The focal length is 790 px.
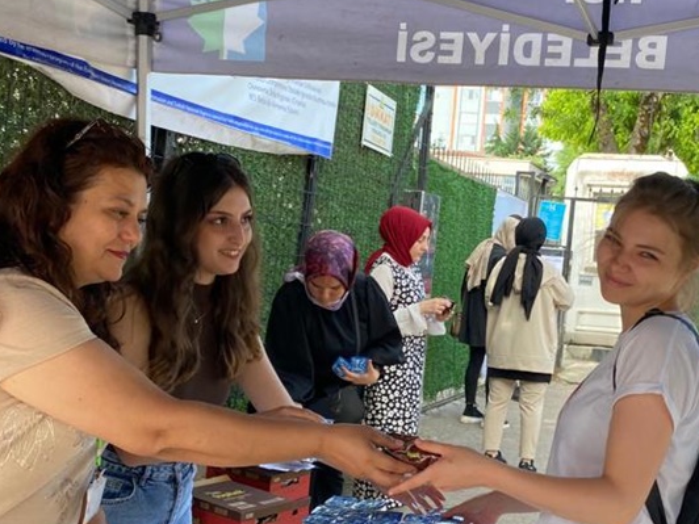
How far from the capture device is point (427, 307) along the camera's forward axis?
201 inches

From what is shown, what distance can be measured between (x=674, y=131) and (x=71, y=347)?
54.6ft

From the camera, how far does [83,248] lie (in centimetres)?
150

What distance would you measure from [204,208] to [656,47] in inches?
66.1

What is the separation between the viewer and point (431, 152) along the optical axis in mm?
8526

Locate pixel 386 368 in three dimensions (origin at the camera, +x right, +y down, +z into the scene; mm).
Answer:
(227, 630, 4666)

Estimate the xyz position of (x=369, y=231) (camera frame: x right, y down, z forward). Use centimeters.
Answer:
(20, -28, 744)

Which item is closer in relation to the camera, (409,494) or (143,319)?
(409,494)

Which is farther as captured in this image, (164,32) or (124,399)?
(164,32)

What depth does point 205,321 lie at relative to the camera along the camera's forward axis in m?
2.43

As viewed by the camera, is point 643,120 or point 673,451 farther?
point 643,120

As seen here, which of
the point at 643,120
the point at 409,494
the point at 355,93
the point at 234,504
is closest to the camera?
the point at 409,494

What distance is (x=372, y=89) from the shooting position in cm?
691

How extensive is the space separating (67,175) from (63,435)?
0.46m

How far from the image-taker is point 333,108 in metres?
5.94

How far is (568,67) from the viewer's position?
2788 mm

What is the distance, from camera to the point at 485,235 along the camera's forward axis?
33.3 feet

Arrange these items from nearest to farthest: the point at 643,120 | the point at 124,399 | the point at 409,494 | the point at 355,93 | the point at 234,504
the point at 124,399, the point at 409,494, the point at 234,504, the point at 355,93, the point at 643,120

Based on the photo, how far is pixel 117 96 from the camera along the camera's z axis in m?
4.13

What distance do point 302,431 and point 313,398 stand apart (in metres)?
2.50

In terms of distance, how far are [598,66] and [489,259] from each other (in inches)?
155

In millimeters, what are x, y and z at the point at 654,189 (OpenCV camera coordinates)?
(690, -164, 1707)

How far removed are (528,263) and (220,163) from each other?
4393mm
